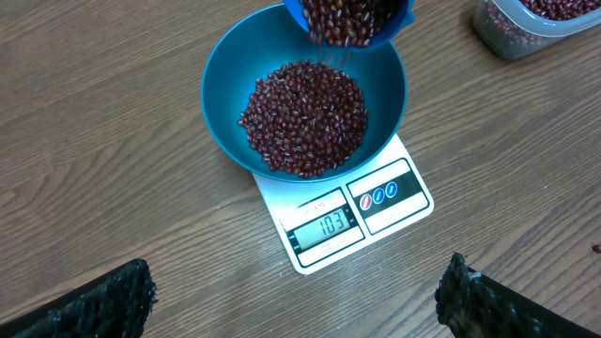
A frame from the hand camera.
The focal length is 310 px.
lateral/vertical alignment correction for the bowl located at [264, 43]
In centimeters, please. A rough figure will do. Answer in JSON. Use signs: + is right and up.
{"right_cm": -4, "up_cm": 5}
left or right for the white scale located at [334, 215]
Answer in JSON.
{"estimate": "right"}
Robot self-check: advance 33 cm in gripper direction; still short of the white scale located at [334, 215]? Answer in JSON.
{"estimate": false}
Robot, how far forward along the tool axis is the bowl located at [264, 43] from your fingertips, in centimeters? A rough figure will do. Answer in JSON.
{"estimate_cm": 25}
